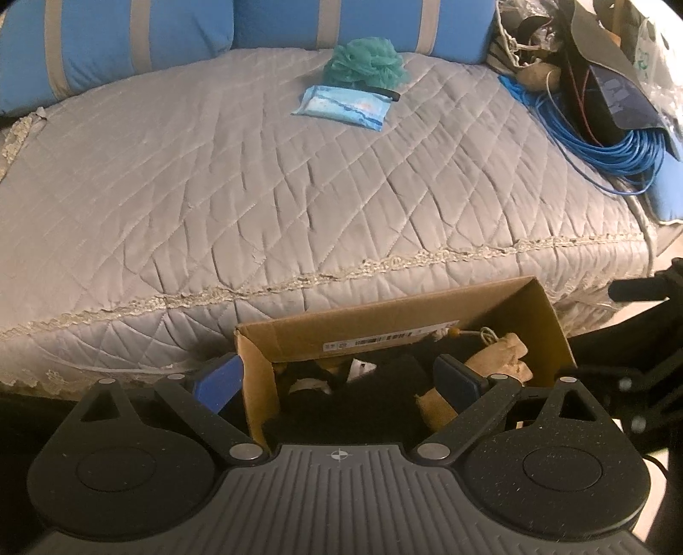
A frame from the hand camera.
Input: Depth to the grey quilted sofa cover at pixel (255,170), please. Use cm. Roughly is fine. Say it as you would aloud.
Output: thirty centimetres
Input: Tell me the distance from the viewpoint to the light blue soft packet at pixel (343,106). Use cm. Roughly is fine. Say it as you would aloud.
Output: thirty-seven centimetres
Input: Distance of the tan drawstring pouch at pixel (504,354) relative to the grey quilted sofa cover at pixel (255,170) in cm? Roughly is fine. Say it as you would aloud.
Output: twenty-nine centimetres
